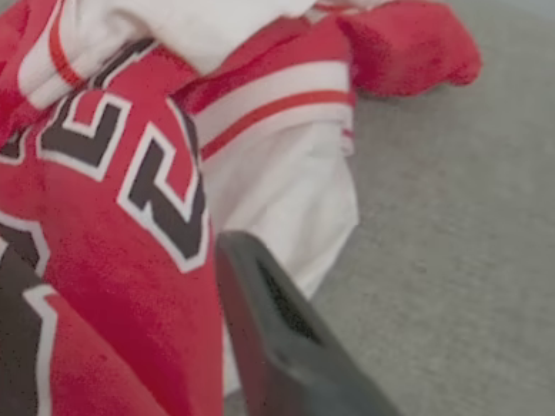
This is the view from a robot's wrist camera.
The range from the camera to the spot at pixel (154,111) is 17.2 cm.
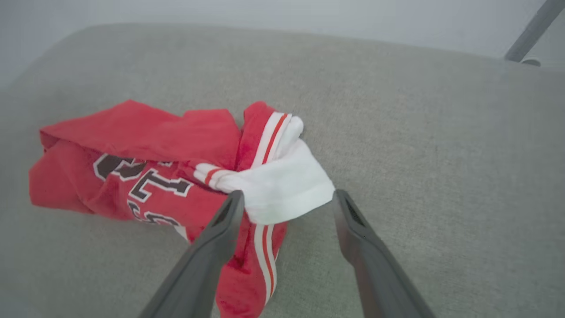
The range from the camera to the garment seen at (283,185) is 17.2 cm.
